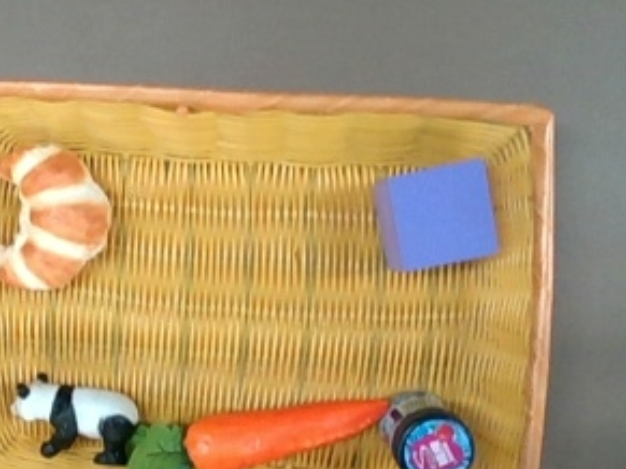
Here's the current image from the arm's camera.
Q: What's the distance to the spot at (528,313) from the camera position? No need to be exact.
A: around 56 cm
Q: How far do you reckon the spot at (302,306) is from the spot at (528,313)? No need to be exact.
A: around 15 cm
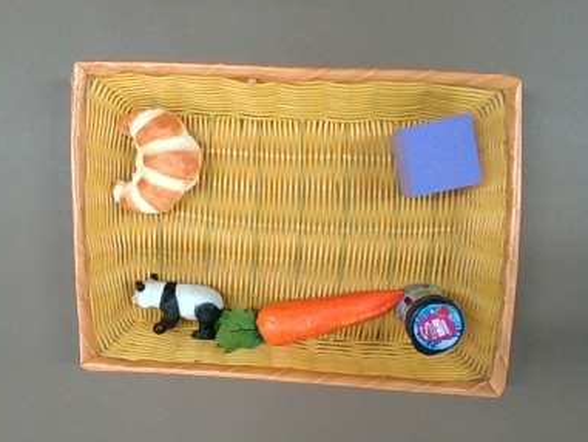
Q: What's the distance to the spot at (67,356) from the camera position? No need to be exact.
A: around 61 cm
Q: How far do you reckon the spot at (5,277) is from the spot at (289,47)? No need to be exact.
A: around 37 cm
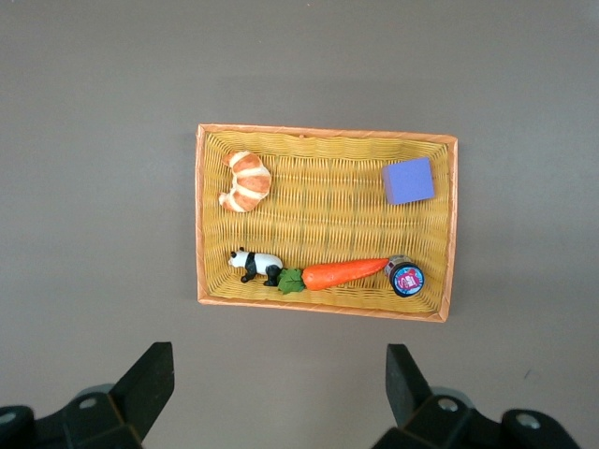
Q: What's the distance to the spot at (134,71) from the camera position? No need to be exact.
A: around 62 cm
Q: How far do you reckon the spot at (290,297) is from the spot at (372,44)? No need to be exact.
A: around 44 cm
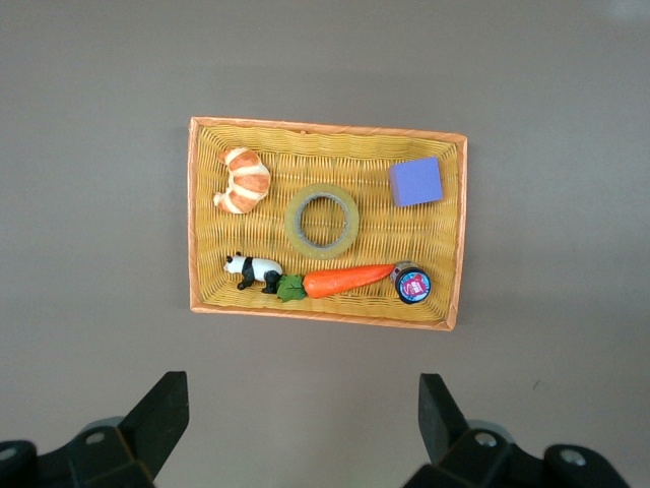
Q: What's the distance to the spot at (22,50) from the camera position? No need to be exact.
A: around 61 cm
Q: How far do you reckon the spot at (94,437) is from the spot at (240,25)? No need to be exact.
A: around 64 cm
